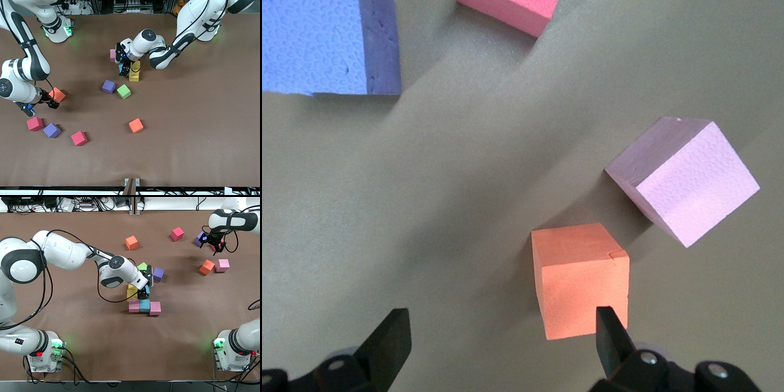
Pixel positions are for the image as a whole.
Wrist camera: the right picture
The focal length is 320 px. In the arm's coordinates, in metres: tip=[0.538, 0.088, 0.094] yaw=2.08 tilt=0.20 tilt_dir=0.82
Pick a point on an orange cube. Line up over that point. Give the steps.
Orange cube: pixel (581, 278)
Spot straight below the gripper: (502, 234)
Offset right in the picture ≈ 0.052 m
Offset up in the picture ≈ -0.008 m
Picture right, in the arm's axes = (cos(yaw), sin(yaw)) = (cos(2.08), sin(2.08)) = (-0.487, 0.873)
Picture up, in the arm's axes = (-sin(yaw), cos(yaw)) = (-0.873, -0.487)
Move = offset right × picture right + offset up × picture up = 0.052 × (-0.487, 0.873) + (-0.008) × (-0.873, -0.487) = (-0.018, 0.049) m
Goal = tip + move = (0.538, 0.088) + (-0.018, 0.049) = (0.520, 0.137) m
Length of the move = √((-0.018)² + 0.049²) = 0.052 m
Lined up before moving (within 0.02 m)? 0.052 ≥ 0.02, so no
